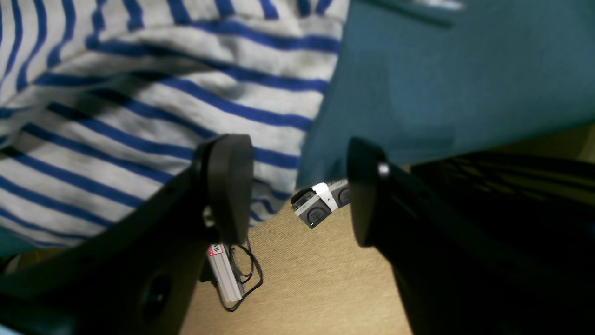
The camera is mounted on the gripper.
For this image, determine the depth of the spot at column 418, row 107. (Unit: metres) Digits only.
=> 0.123
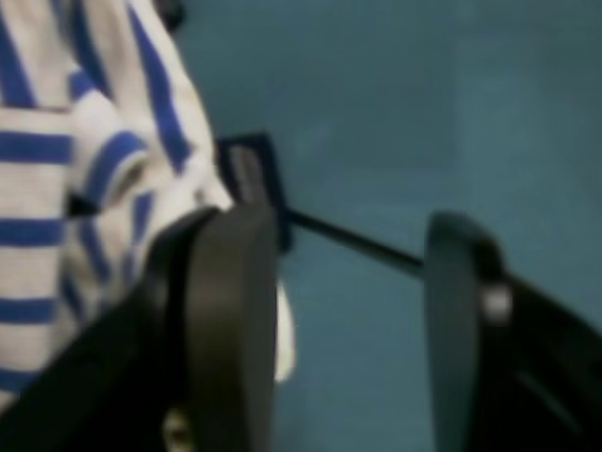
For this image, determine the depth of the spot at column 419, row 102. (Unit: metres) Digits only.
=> 0.189
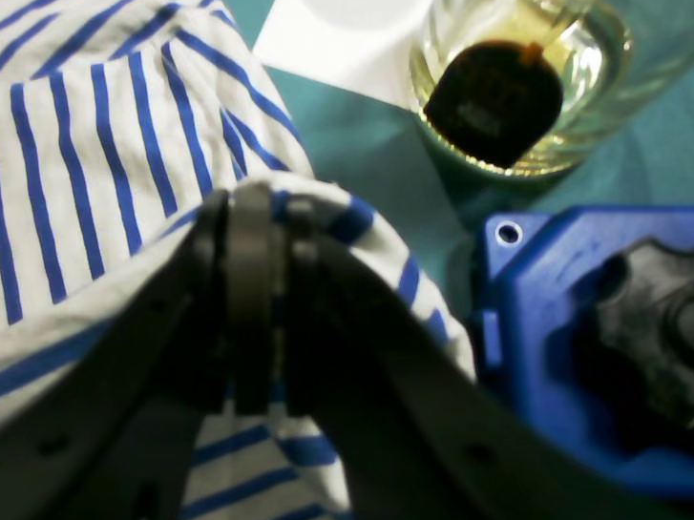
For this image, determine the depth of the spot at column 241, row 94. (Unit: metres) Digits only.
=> 0.225
